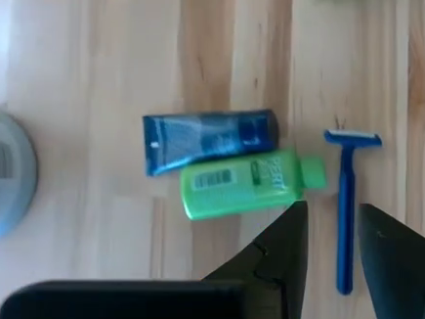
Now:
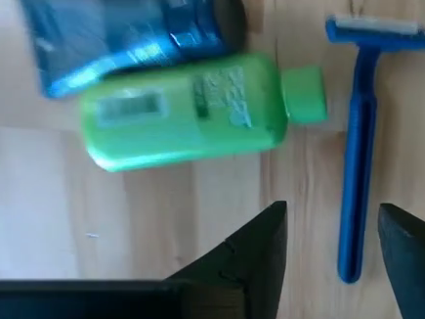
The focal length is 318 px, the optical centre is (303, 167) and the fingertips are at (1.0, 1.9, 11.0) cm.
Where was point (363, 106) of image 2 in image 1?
[347, 178]
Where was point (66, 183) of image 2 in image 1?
[151, 231]
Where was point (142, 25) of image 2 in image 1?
[224, 134]
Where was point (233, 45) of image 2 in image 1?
[273, 144]
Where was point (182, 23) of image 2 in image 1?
[249, 133]
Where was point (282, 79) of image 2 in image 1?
[302, 163]
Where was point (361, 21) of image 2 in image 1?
[343, 131]
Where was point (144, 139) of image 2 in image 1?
[219, 197]
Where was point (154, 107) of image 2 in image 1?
[228, 178]
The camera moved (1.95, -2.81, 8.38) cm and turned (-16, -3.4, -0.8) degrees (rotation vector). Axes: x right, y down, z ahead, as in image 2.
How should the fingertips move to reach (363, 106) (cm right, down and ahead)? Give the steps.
Same point in image 1: (347, 178)
Lens distortion: small
Corrected for the turn = (347, 178) rotated by (16, 3.4, 0.8) degrees = (369, 88)
Disparity in y = 88 - 106 = -18 px
Pixels from centre = 88 - 167 = -79 px
Depth = (focal length * move down - pixels from centre * move ahead) / disparity = (318 * (-2.81) - (-79) * 8.38) / (-18) = (-893.58 - (-662.02)) / (-18) = -231.56 / (-18) = 12.9 cm
Right of the camera = (x - centre x) * depth / focal length = (363 - 303) * 12.9 / 318 = 2.4 cm
Down from the camera = (y - centre y) * depth / focal length = (106 - 167) * 12.9 / 318 = -2.5 cm
From the fingertips = (right, down, depth) - fingertips = (2.4, -2.5, 12.9) - (1.0, 1.9, 11.0) = (1.4, -4.4, 1.9) cm
Between the fingers? no
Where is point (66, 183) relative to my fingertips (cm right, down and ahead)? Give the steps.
Same point in image 1: (151, 231)
Lens distortion: small
Corrected for the turn = (151, 231) rotated by (16, 3.4, 0.8) degrees = (176, 139)
Disparity in x = 176 - 66 = 110 px
Pixels from centre = 176 - 303 = -127 px
Depth = (focal length * move right - pixels from centre * move ahead) / disparity = (318 * 1.95 - (-127) * 8.38) / 110 = (620.1 - (-1064.26)) / 110 = 1684.36 / 110 = 15.3 cm
Right of the camera ≈ -11.6 cm
Down from the camera ≈ 0.8 cm
From the fingertips = (right, down, depth) - fingertips = (-11.6, 0.8, 15.3) - (1.0, 1.9, 11.0) = (-12.6, -1.1, 4.3) cm
Between the fingers? no
